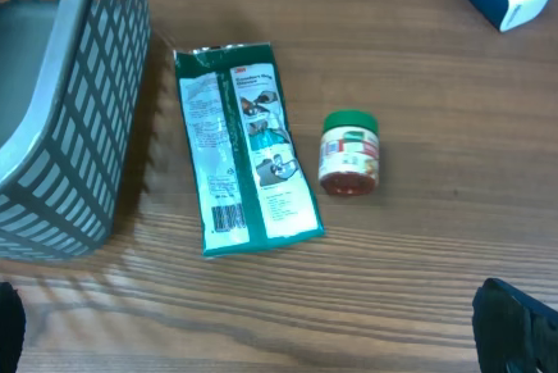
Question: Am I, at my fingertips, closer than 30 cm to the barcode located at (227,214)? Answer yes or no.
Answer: No

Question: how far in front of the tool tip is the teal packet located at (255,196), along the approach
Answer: 0.34 m

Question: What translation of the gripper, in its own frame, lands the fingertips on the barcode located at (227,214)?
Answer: Left: 0.04 m / down: 0.19 m / forward: 0.33 m

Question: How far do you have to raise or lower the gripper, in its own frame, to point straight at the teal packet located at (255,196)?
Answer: Down: 0.18 m

